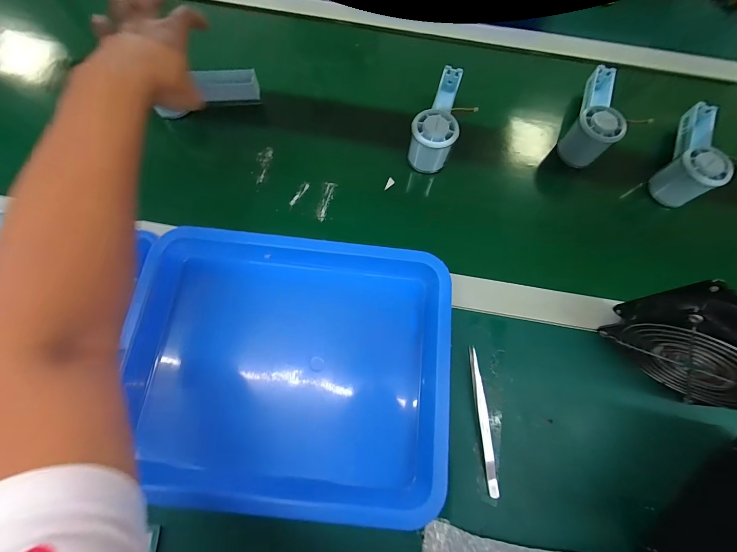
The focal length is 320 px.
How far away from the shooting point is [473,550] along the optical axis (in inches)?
11.76

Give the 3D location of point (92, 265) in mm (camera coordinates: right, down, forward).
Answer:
(-195, -7, 226)

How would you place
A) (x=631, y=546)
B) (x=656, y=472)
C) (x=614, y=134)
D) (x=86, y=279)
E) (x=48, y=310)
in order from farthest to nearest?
(x=614, y=134), (x=656, y=472), (x=631, y=546), (x=86, y=279), (x=48, y=310)

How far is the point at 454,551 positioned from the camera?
30.1 cm

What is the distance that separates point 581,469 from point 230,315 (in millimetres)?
451

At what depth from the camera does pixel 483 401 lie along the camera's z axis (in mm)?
332

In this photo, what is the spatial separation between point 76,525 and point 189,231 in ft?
0.91

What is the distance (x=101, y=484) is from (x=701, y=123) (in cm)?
73.2

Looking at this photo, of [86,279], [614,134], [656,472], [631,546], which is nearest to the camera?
[86,279]

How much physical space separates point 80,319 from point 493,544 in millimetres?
390

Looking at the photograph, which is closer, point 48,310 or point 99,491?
point 99,491

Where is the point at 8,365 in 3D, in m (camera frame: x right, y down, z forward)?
(-0.197, 0.049, 0.175)

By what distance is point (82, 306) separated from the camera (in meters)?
0.21

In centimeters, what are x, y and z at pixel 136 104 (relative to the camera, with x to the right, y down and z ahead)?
(-18.6, -13.7, 25.6)

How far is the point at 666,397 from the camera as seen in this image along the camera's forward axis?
35.6 cm

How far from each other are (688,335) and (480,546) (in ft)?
0.87

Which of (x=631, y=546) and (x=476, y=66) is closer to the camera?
(x=631, y=546)

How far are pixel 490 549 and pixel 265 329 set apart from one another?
353mm

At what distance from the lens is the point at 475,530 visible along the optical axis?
0.998 feet

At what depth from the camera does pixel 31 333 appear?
0.612 feet

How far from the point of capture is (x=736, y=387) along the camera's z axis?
11.09 inches

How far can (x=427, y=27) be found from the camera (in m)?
0.55

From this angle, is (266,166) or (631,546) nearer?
(631,546)
